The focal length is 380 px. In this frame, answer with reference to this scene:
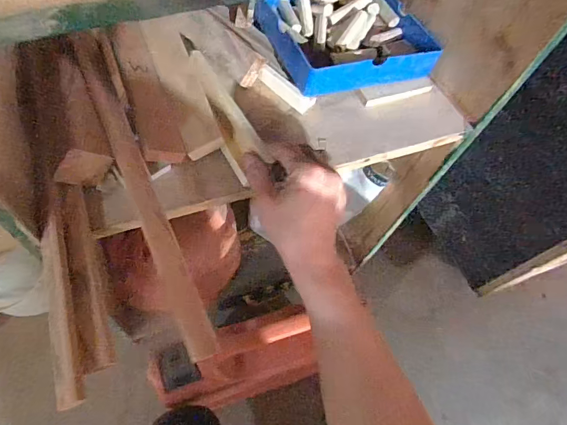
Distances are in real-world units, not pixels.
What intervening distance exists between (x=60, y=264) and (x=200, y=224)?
1.285ft

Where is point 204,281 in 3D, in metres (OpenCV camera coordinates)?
(-0.153, 0.128, 0.711)

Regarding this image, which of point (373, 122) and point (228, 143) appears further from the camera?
point (373, 122)

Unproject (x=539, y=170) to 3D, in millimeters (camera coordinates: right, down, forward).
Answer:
(398, -68, 668)

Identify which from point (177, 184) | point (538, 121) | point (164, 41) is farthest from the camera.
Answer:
point (538, 121)

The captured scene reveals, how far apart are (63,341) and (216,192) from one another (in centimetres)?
20.4

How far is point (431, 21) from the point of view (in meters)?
0.533

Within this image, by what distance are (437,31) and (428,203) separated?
432 mm

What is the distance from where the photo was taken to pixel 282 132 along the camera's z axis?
1.528 feet

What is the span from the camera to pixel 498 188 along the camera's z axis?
74.6cm

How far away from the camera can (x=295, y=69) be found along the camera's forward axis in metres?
0.470

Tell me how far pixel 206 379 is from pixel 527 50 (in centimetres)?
54.5

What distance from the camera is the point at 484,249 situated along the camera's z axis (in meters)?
0.801

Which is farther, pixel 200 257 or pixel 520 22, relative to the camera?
pixel 200 257

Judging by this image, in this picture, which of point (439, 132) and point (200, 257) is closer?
point (439, 132)

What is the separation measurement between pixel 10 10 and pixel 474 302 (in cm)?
104.6

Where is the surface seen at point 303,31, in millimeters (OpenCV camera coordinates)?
(23, -246, 522)

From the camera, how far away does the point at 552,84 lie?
0.633 m

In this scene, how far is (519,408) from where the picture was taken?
878 mm

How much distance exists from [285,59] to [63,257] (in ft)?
1.137

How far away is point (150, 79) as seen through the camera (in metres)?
0.431

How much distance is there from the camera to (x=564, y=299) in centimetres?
101.7

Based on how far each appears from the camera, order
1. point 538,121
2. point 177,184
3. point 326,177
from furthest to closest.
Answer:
1. point 538,121
2. point 177,184
3. point 326,177
